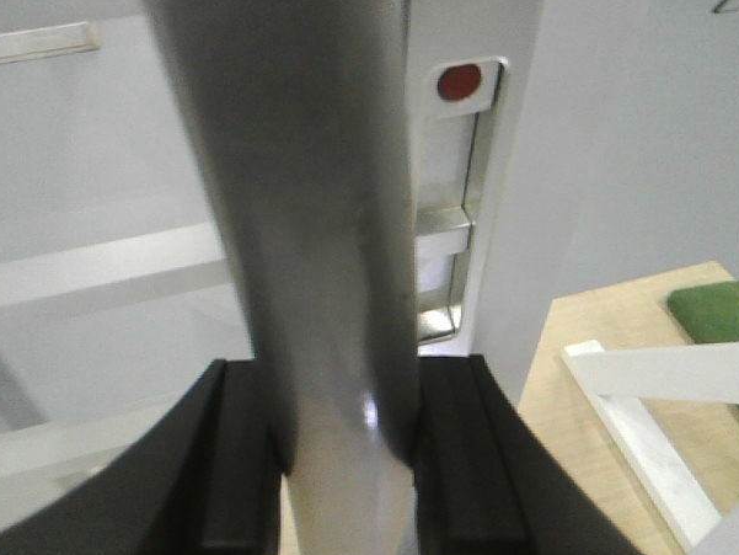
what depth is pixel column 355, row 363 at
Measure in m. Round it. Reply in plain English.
I'd estimate 0.09 m.
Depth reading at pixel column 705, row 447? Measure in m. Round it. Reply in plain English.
Pixel column 705, row 447 sits about 1.02 m away.
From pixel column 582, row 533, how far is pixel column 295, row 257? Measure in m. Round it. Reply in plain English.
It's about 0.05 m.
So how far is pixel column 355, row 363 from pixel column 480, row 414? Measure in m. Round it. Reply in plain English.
Around 0.02 m, point to point.
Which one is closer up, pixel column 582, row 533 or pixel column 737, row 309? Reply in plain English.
Looks like pixel column 582, row 533.
